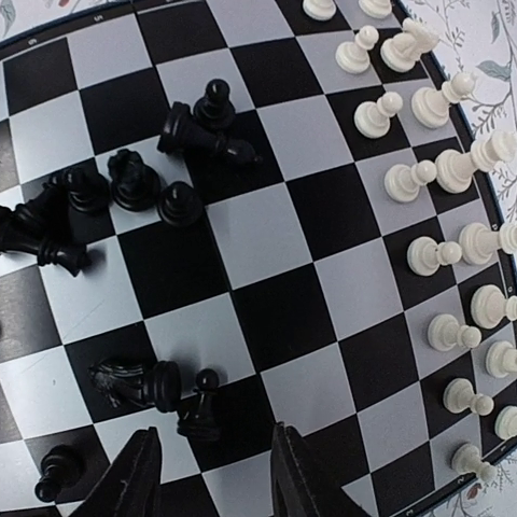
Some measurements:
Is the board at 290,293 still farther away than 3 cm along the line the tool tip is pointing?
Yes.
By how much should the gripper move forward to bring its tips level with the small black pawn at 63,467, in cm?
0.8 cm.
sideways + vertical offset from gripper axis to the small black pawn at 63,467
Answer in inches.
Left: 2.2 in, down: 1.3 in.
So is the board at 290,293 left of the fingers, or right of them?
Right.
